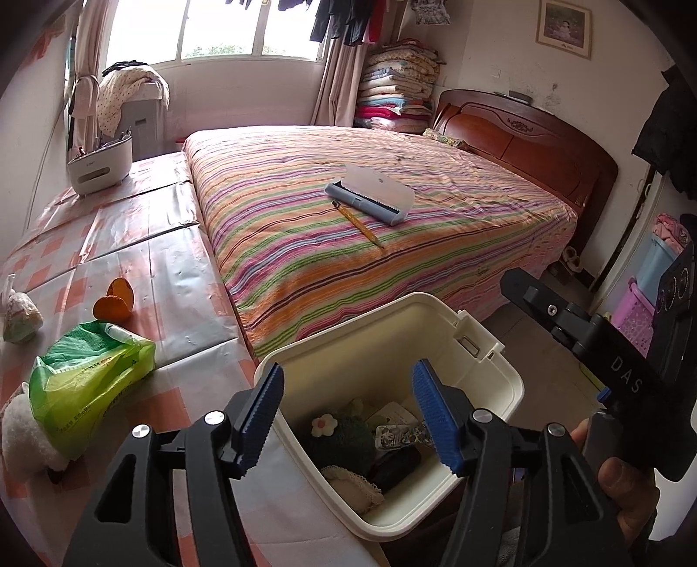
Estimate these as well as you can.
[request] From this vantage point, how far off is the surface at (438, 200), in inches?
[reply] That's 22.4 in.
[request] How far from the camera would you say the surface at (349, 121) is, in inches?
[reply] Somewhere near 89.0 in.
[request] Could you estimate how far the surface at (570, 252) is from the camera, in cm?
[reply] Its depth is about 138.2 cm.
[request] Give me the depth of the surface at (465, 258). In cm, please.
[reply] It's 48.5 cm away.
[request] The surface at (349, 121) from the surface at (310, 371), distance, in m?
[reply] About 2.714 m apart.
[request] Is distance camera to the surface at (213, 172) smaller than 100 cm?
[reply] yes
